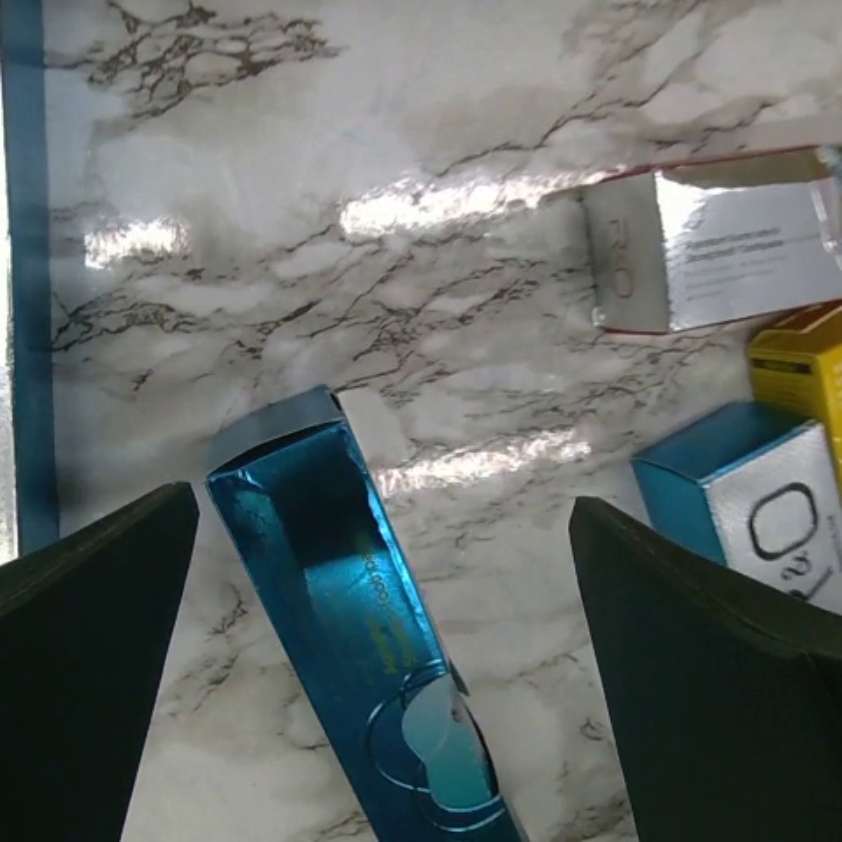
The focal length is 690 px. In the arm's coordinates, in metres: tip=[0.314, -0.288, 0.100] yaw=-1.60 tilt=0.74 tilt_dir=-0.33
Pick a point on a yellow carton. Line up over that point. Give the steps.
Yellow carton: at (828, 363)
Spot straight below the gripper: (350, 481)
Error right in the picture ≈ 0.159 m
Error up in the picture ≈ 0.026 m
Picture right, in the arm's axes = (cos(yaw), sin(yaw)) = (cos(-1.60), sin(-1.60)) = (-0.029, -1.000)
Picture up, in the arm's axes = (-sin(yaw), cos(yaw)) = (1.000, -0.029)
Move = error right × picture right + error up × picture up = 0.159 × (-0.029, -1.000) + 0.026 × (1.000, -0.029) = (0.021, -0.160) m
New position = tip + move = (0.314, -0.288) + (0.021, -0.160) = (0.335, -0.448) m
Distance to move = √(0.021² + (-0.160)²) = 0.161 m
Already lined up (within 0.02 m)? 0.161 ≥ 0.02, so no
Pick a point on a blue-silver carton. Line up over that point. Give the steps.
Blue-silver carton: at (290, 486)
Spot straight below the gripper: (350, 481)
Error right in the picture ≈ -0.015 m
Error up in the picture ≈ 0.000 m
Picture right, in the arm's axes = (cos(yaw), sin(yaw)) = (cos(-1.60), sin(-1.60)) = (-0.029, -1.000)
Picture up, in the arm's axes = (-sin(yaw), cos(yaw)) = (1.000, -0.029)
Move = error right × picture right + error up × picture up = -0.015 × (-0.029, -1.000) + 0.000 × (1.000, -0.029) = (0.000, 0.015) m
New position = tip + move = (0.314, -0.288) + (0.000, 0.015) = (0.314, -0.273) m
Distance to move = √(0.000² + 0.015²) = 0.015 m
Already lined up (within 0.02 m)? 0.015 < 0.02, so yes
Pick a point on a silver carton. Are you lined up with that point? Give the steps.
Silver carton: at (739, 237)
Spot straight below the gripper: (350, 481)
Error right in the picture ≈ 0.116 m
Error up in the picture ≈ 0.064 m
Picture right, in the arm's axes = (cos(yaw), sin(yaw)) = (cos(-1.60), sin(-1.60)) = (-0.029, -1.000)
Picture up, in the arm's axes = (-sin(yaw), cos(yaw)) = (1.000, -0.029)
Move = error right × picture right + error up × picture up = 0.116 × (-0.029, -1.000) + 0.064 × (1.000, -0.029) = (0.061, -0.118) m
New position = tip + move = (0.314, -0.288) + (0.061, -0.118) = (0.375, -0.406) m
Distance to move = √(0.061² + (-0.118)²) = 0.133 m
Lined up (within 0.02 m)? 0.133 ≥ 0.02, so no
